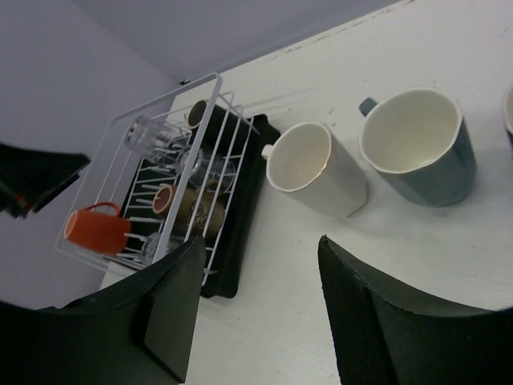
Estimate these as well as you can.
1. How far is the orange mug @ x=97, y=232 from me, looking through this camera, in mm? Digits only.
603
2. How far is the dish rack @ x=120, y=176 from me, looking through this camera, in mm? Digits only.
819
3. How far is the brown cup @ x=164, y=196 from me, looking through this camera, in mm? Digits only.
415
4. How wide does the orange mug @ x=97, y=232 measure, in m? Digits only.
0.11
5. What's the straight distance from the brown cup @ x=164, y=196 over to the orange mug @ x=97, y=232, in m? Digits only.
0.27
